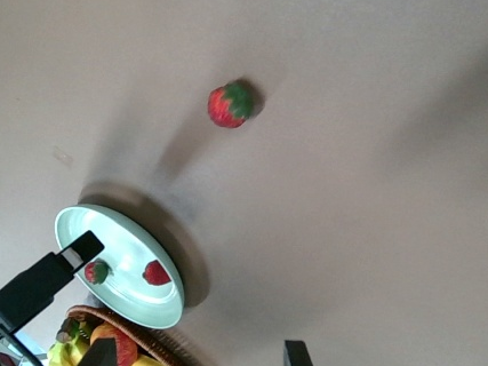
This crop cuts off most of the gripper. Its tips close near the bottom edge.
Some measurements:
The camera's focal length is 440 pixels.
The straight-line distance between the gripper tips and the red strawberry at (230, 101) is 19.7 cm.
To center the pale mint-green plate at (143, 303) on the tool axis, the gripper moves 10.1 cm left and 12.5 cm down.
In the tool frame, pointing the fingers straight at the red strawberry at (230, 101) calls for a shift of 1.1 cm right and 11.1 cm up.
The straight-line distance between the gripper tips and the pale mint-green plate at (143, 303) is 43.9 cm.
